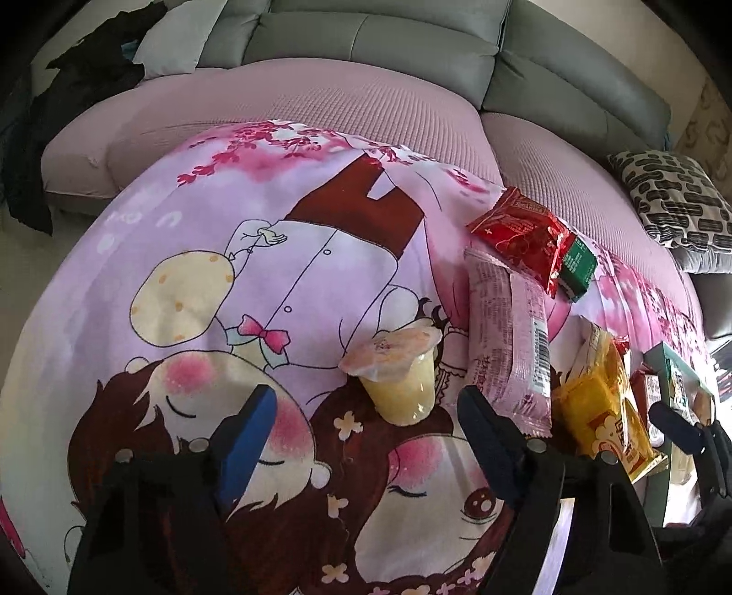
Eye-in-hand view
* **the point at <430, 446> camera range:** 5 inches
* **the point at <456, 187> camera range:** 9 inches
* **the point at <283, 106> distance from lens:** 12 inches
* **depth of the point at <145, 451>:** 4 inches
